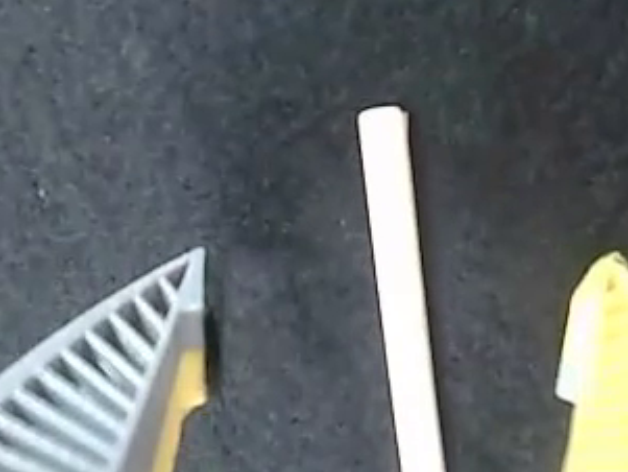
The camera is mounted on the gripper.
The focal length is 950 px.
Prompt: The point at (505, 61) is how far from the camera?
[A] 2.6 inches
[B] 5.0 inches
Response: B

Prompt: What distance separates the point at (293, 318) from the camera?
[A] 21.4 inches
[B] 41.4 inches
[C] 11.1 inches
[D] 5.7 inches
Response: D

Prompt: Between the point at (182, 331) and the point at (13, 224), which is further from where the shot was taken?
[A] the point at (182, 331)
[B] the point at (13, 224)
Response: B

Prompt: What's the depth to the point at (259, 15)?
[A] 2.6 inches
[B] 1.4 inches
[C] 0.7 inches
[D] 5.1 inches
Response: D

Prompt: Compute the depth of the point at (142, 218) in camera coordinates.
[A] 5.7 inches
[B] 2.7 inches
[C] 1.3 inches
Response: A

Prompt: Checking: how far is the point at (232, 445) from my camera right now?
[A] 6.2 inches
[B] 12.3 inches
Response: A

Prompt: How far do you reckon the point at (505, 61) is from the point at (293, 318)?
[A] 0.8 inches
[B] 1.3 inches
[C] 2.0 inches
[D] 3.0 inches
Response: C

